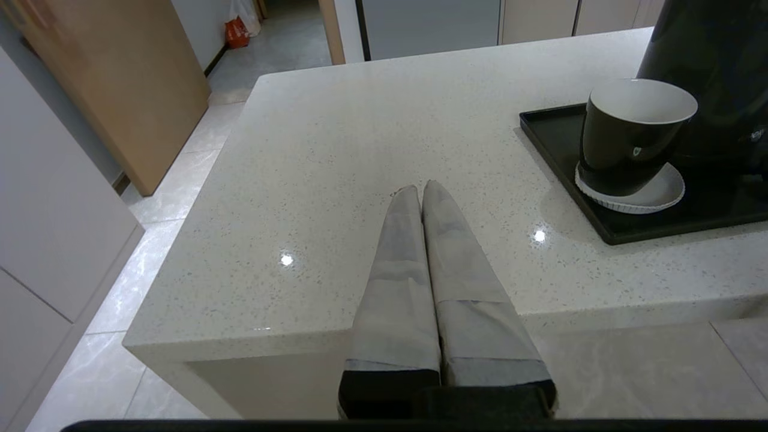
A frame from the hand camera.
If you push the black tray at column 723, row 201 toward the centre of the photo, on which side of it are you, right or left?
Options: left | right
right
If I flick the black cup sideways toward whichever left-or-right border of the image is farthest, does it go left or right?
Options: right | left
left
